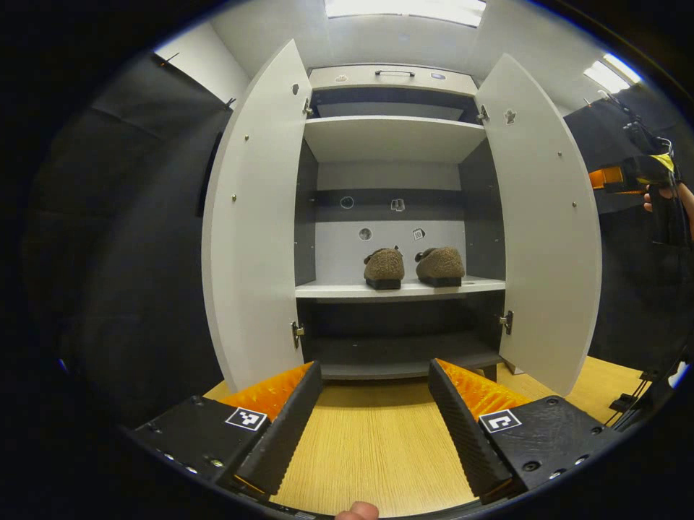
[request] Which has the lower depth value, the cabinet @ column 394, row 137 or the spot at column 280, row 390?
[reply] the spot at column 280, row 390
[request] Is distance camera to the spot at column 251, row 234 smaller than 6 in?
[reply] no
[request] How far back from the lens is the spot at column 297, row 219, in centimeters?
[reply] about 53.0 cm
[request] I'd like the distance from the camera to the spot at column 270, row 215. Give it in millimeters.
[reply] about 366 mm
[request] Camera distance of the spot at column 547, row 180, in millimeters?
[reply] about 239 mm
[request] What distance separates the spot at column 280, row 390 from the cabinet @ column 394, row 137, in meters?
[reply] about 0.636 m
